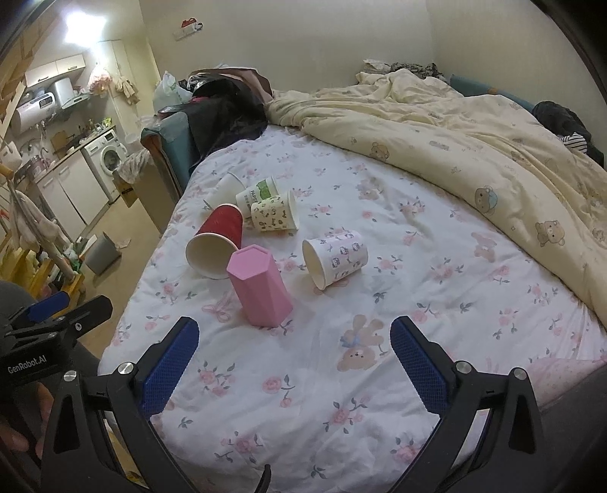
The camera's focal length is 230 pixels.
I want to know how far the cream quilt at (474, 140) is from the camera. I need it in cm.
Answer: Somewhere near 44.8 centimeters.
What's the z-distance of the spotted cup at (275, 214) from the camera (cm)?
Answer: Depth: 38.6 centimeters.
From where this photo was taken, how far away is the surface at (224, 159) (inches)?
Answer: The depth is 27.1 inches.
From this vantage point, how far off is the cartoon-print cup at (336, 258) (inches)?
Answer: The depth is 11.3 inches.
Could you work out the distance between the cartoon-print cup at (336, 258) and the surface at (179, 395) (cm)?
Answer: My estimate is 26.8 centimeters.
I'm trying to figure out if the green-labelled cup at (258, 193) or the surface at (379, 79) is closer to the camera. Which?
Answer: The green-labelled cup at (258, 193) is closer.
